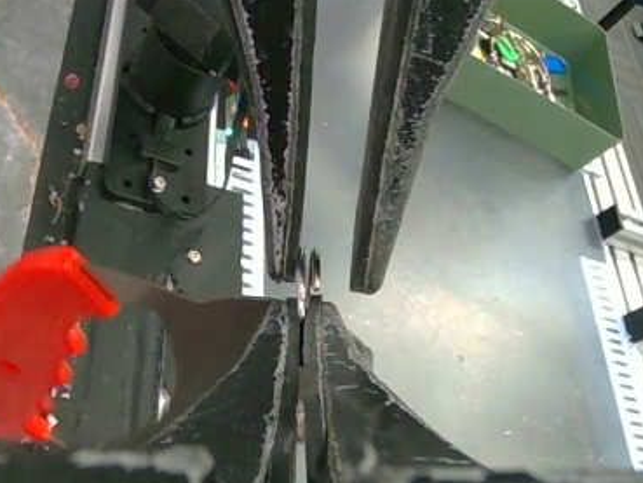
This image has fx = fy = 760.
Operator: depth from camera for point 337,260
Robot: ~56 cm
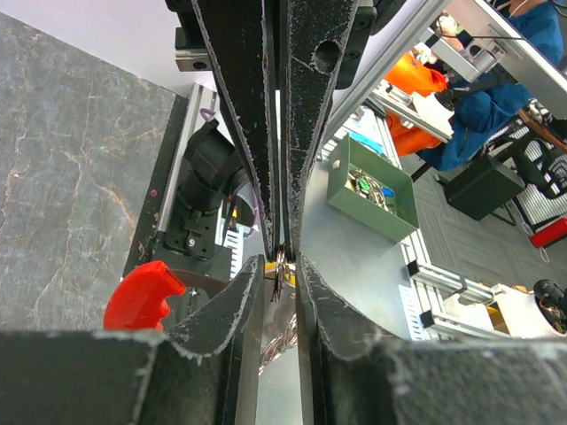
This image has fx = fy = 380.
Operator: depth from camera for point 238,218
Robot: ~62 cm
